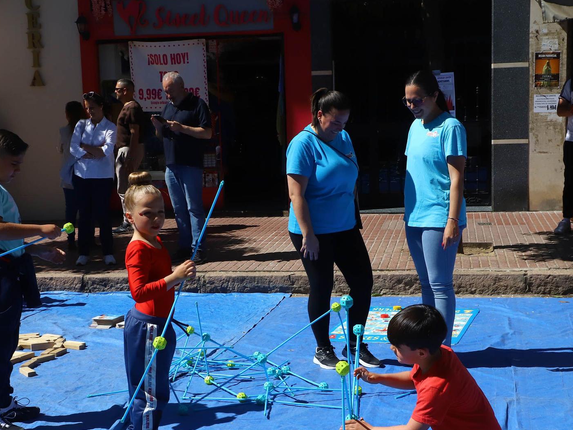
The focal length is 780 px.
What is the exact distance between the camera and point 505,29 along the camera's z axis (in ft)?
35.7

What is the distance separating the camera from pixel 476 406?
3366 millimetres

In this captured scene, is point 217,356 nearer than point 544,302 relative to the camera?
Yes

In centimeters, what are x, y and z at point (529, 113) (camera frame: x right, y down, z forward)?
(335, -140, 1092)

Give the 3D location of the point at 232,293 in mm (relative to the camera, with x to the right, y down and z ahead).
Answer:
(-527, 772, 7621)

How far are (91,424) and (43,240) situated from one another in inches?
60.9

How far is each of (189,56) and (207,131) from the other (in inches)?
160

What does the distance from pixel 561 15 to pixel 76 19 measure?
6.96 m

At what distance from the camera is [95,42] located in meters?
11.9

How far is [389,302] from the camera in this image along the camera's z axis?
713 centimetres

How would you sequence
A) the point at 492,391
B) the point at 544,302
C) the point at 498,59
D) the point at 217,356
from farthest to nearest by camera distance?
the point at 498,59, the point at 544,302, the point at 217,356, the point at 492,391

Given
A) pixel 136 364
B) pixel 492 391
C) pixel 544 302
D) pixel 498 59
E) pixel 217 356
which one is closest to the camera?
pixel 136 364

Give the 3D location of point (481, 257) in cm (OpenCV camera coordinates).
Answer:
(197, 43, 795)

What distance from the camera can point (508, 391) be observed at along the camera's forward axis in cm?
468

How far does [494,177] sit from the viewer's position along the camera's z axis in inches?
436

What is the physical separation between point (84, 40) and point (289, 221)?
7859 mm

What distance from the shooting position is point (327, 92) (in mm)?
5034

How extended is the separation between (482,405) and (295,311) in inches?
137

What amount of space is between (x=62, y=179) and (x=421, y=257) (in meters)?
5.05

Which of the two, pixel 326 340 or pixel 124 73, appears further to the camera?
pixel 124 73

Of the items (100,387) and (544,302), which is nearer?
(100,387)

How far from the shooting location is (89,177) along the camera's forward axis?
330 inches

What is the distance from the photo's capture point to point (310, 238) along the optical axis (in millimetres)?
4927
